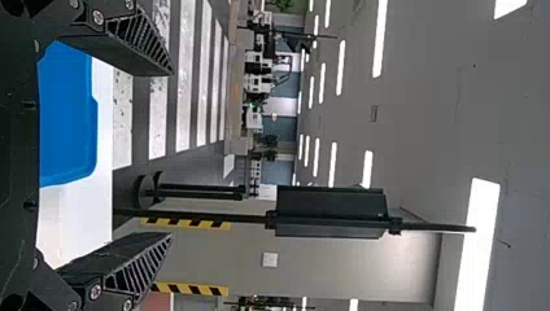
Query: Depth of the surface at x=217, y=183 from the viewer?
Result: ~230.4 in
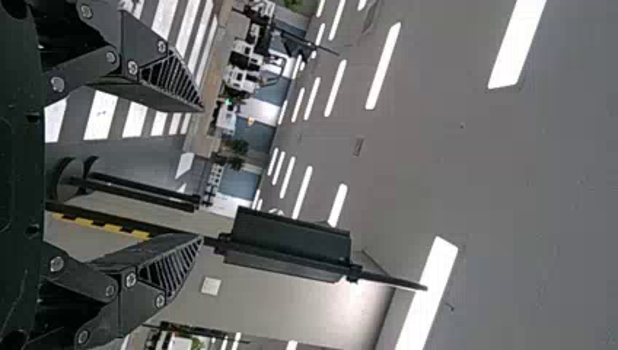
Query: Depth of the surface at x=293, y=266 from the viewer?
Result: ~69.7 in
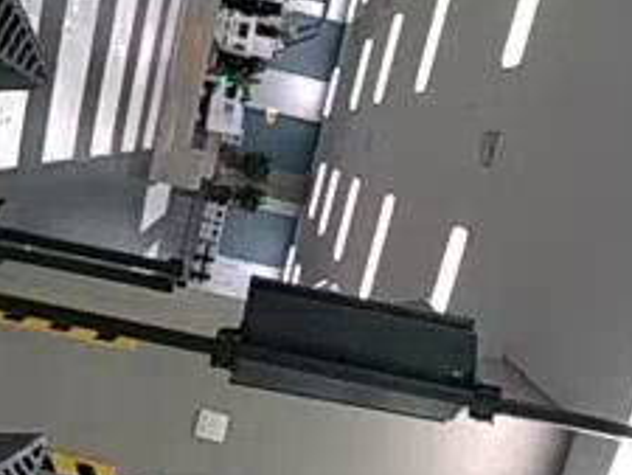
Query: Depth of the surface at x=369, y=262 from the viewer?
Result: ~266.6 in
